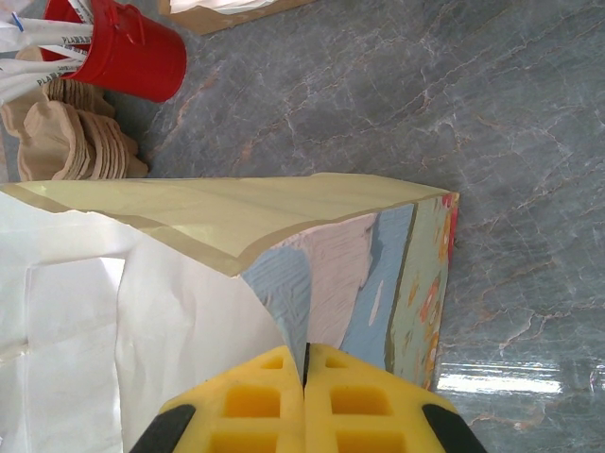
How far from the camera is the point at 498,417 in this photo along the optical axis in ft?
1.001

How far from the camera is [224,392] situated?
0.069 m

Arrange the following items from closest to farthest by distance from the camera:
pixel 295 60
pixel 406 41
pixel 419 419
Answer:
pixel 419 419
pixel 406 41
pixel 295 60

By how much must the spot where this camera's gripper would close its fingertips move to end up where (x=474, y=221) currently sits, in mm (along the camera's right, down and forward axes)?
(139, -37, 212)

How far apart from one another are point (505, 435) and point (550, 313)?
0.111 m

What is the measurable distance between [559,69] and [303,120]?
8.52 inches

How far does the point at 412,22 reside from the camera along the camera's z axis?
31.8 cm

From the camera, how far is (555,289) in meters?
0.281

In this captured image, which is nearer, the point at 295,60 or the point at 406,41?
the point at 406,41

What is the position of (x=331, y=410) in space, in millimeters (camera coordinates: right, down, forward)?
(4, 32, 63)

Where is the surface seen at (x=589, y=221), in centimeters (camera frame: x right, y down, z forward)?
(20.7, -0.2, 26.8)

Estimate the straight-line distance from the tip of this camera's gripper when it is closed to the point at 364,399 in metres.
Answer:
0.024

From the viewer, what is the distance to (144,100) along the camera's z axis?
19.12 inches

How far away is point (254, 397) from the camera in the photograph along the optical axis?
0.072m

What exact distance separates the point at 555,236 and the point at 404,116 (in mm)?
155

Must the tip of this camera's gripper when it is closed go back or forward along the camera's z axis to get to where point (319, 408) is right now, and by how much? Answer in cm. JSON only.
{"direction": "back", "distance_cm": 3.0}

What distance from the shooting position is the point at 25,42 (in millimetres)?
276

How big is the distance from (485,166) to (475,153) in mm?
13

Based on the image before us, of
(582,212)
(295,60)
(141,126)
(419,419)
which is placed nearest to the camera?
(419,419)

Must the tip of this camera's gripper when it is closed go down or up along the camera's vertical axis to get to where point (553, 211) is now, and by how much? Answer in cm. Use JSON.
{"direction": "up", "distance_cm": 4.4}

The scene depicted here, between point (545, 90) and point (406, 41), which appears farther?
point (406, 41)

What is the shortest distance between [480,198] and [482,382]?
0.510ft

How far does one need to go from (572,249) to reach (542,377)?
0.342 ft

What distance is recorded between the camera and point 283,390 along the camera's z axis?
0.070m

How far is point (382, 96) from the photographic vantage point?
0.335 meters

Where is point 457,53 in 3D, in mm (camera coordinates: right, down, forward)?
(125, -141, 303)
